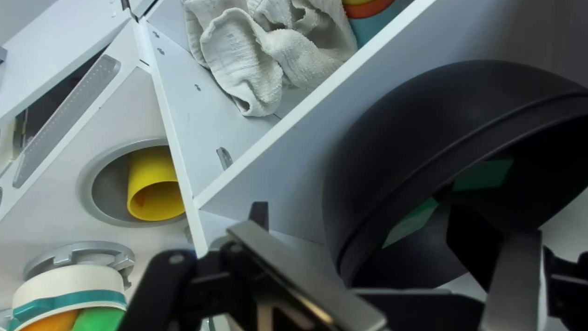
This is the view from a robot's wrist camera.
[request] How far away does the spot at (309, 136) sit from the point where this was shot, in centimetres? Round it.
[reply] About 20 cm from the camera.
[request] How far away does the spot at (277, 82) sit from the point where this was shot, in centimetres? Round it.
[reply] About 41 cm from the camera.
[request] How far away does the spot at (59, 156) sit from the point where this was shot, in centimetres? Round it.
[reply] About 34 cm from the camera.
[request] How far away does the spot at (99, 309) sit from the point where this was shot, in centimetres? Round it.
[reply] About 41 cm from the camera.
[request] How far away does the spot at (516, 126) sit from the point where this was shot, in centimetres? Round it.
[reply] About 15 cm from the camera.
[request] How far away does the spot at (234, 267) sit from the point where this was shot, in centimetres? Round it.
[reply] About 11 cm from the camera.
